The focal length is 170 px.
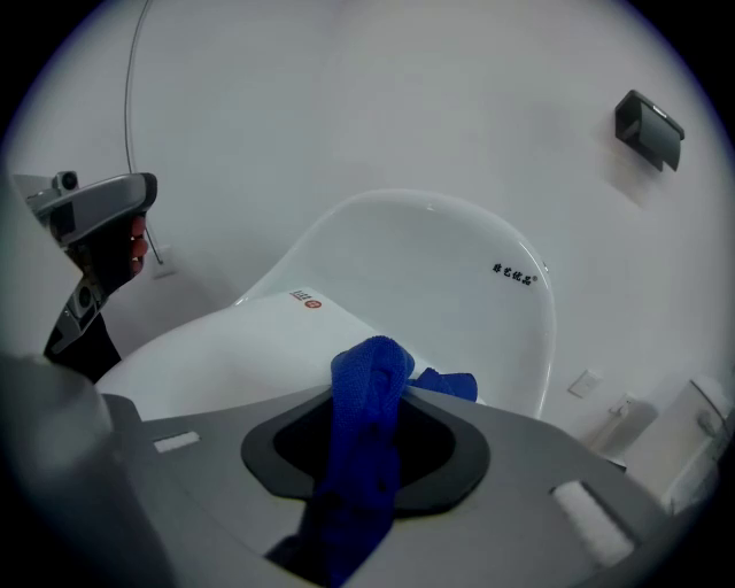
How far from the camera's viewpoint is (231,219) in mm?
536

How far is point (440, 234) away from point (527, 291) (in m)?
0.12

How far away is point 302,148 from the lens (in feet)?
1.58

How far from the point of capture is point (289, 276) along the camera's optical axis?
0.28 metres

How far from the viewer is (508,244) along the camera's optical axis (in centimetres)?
15.9

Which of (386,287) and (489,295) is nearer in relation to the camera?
(489,295)

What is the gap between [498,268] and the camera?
166 millimetres

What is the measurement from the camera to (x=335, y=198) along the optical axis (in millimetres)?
471

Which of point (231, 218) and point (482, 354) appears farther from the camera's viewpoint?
point (231, 218)

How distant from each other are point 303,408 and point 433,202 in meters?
0.25

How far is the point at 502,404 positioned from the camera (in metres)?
0.14

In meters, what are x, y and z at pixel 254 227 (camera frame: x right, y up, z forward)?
(-0.436, 0.259, 0.573)

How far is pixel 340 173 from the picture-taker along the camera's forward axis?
45.7cm

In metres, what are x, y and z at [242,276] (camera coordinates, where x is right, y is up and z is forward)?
(-0.528, 0.081, 0.639)

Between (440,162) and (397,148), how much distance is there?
0.13 meters

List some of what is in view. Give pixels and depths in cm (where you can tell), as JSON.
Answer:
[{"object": "blue cloth", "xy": [365, 449]}, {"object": "tank", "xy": [427, 248], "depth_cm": 21.3}, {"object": "small red sticker", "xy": [307, 300], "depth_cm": 22.8}]

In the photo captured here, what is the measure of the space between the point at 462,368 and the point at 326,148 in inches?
26.50

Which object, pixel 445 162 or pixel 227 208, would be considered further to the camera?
pixel 227 208
